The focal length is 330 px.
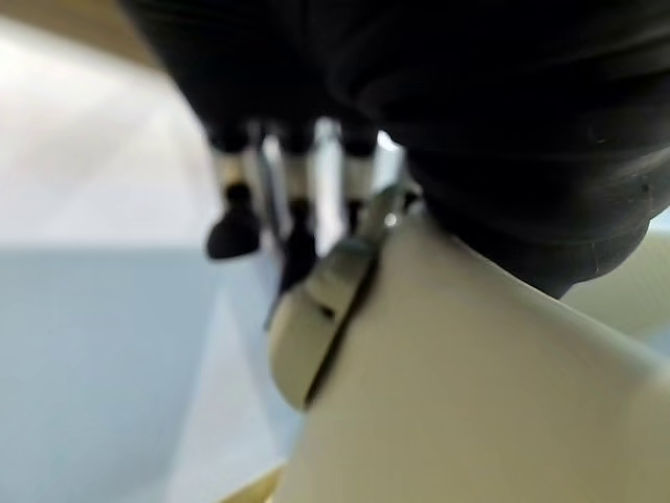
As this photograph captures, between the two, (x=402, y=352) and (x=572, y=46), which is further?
(x=402, y=352)

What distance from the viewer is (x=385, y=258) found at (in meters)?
0.090

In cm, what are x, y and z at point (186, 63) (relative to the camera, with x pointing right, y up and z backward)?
(-3.8, 5.0, -8.0)

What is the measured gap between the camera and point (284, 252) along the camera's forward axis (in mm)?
135

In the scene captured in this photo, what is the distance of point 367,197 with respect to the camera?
132mm

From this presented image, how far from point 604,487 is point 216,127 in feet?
0.421

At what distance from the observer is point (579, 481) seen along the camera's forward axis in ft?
0.215

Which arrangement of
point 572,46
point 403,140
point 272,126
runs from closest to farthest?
point 572,46
point 403,140
point 272,126

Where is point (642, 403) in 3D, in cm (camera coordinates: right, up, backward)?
(5.9, -2.6, -6.5)

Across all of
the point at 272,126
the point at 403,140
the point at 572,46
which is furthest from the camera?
the point at 272,126

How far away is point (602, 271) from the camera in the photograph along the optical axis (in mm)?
87

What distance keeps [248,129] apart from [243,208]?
1.19 inches

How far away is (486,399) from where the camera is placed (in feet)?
0.236

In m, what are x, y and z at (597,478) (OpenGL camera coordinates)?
(0.050, -0.041, -0.065)

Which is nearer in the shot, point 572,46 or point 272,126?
point 572,46

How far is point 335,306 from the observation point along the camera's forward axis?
86 mm

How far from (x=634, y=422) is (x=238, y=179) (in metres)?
0.127

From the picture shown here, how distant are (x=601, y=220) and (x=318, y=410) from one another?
3.40 inches

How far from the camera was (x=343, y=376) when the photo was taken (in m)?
0.091

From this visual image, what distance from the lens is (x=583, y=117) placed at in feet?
0.181

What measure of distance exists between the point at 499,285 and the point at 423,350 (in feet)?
0.078

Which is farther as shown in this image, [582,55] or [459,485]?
[459,485]

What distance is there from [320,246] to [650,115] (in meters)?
0.106
